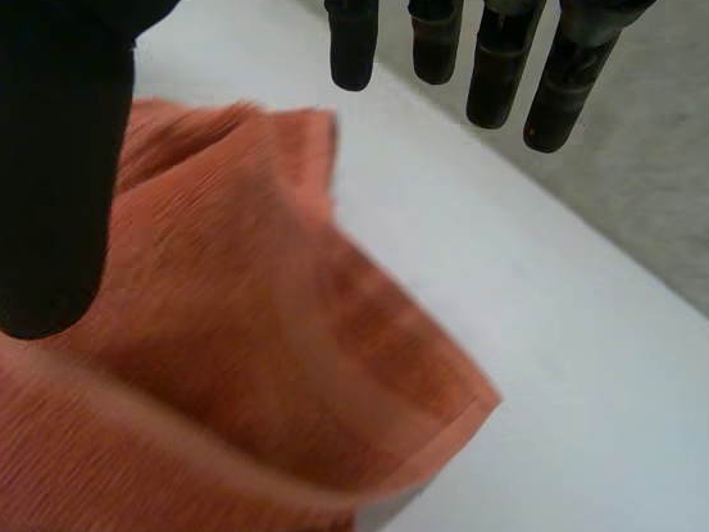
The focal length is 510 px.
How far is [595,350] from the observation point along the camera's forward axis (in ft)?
1.394

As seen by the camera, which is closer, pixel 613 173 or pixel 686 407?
pixel 686 407

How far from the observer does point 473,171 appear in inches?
24.22

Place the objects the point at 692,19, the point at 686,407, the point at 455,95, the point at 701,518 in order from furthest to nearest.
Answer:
the point at 455,95 → the point at 692,19 → the point at 686,407 → the point at 701,518

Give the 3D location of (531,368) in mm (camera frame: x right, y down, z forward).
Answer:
(127, 74, 369)

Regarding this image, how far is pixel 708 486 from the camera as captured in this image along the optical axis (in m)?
0.356

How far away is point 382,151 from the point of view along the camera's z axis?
1.787 feet

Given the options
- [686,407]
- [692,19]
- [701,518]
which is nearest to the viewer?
[701,518]

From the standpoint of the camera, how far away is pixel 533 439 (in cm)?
31.7

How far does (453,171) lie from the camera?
1.926 feet

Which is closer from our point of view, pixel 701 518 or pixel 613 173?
pixel 701 518

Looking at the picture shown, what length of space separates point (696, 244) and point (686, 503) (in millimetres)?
350

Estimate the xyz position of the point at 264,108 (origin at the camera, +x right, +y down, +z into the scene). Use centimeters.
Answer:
(-9.1, -15.9, 50.5)

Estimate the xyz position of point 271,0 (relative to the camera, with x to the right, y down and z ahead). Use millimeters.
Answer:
(-136, -432, 811)

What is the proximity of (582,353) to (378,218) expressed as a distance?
19.9cm

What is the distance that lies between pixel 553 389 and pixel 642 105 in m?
0.401

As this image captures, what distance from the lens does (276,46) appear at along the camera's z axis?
653 millimetres

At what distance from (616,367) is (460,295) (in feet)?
0.472

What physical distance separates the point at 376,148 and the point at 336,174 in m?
0.102

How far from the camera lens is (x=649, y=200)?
1.980 feet

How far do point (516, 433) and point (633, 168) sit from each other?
0.432 metres

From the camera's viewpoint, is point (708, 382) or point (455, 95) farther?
point (455, 95)

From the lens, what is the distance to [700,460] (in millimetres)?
373
